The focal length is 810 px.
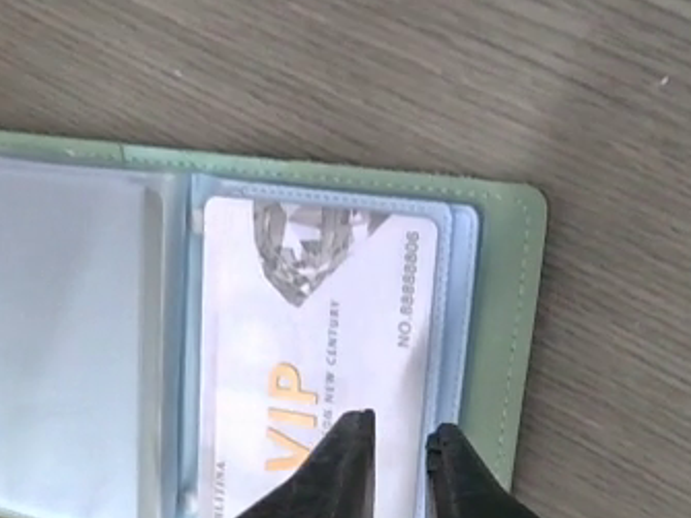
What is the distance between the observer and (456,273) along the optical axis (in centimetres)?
17.1

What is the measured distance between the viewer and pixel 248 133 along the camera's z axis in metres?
0.192

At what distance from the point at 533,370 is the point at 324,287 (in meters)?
0.049

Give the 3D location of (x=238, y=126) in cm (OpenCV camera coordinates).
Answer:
(-2.4, -3.0, 19.3)

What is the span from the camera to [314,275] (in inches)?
7.10

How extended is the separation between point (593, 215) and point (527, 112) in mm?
26

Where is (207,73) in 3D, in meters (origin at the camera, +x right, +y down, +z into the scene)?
(-0.031, -0.042, 0.194)

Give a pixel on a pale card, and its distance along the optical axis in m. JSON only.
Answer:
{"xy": [337, 329], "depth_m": 0.180}

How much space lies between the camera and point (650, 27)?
0.523 feet

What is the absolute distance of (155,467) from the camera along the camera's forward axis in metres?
0.202

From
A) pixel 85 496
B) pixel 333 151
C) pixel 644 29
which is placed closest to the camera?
pixel 644 29

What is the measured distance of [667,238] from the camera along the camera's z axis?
0.531 ft

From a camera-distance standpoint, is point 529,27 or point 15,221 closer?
point 529,27

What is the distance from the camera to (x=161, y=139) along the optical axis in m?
0.200

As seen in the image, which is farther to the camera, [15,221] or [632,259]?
[15,221]

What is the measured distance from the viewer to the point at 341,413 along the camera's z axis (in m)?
0.182

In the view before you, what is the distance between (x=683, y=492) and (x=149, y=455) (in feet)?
0.418

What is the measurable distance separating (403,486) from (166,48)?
0.379 ft
